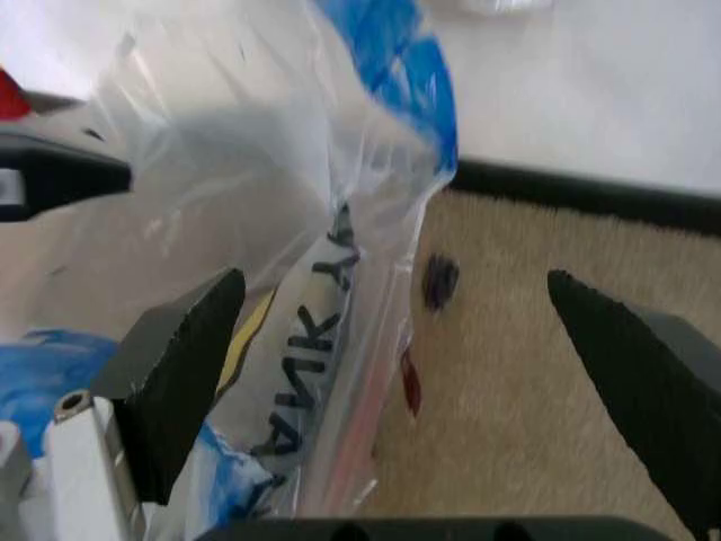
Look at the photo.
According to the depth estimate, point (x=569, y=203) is 0.47 metres from the camera.
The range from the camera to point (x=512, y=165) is 0.46 metres.
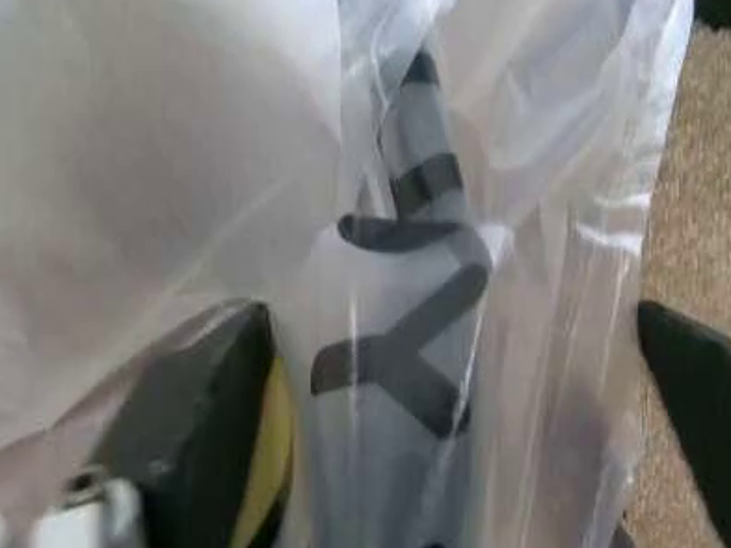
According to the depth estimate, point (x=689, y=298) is 0.34 metres from the camera.
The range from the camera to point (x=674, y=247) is 0.35 metres.
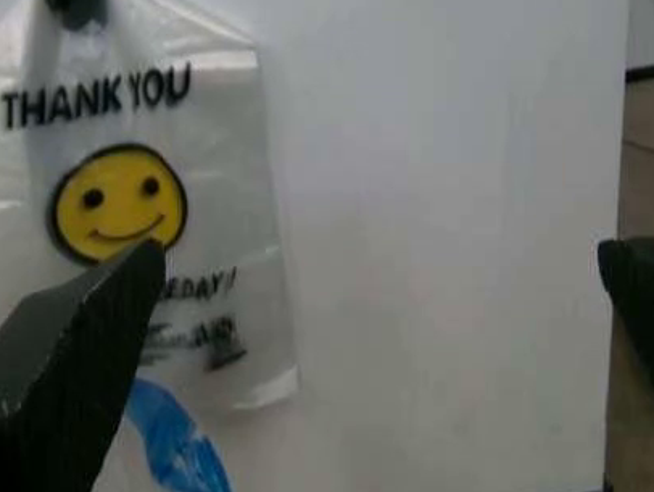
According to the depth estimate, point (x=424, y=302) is 0.57 metres from the camera.
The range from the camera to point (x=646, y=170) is 1.70 metres.
